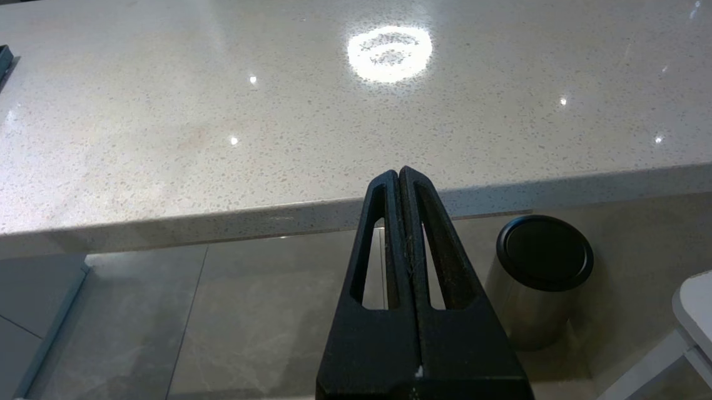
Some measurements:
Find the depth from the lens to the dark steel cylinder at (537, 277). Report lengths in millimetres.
Seen from the camera, the dark steel cylinder at (537, 277) lies at a depth of 837 millimeters.

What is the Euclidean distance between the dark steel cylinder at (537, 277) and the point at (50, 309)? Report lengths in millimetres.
A straight line from the dark steel cylinder at (537, 277) to the point at (50, 309) would be 1288 millimeters long.

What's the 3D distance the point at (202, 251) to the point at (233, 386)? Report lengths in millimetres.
Going straight from the point at (202, 251) to the point at (233, 386) covers 481 millimeters.

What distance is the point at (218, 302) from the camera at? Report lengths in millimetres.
The point at (218, 302) has a depth from the camera of 1230 millimeters.

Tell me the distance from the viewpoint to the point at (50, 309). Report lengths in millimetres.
Seen from the camera, the point at (50, 309) lies at a depth of 1139 millimeters.

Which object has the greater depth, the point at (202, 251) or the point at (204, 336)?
Seen from the camera, of the point at (202, 251) and the point at (204, 336) the further one is the point at (202, 251).

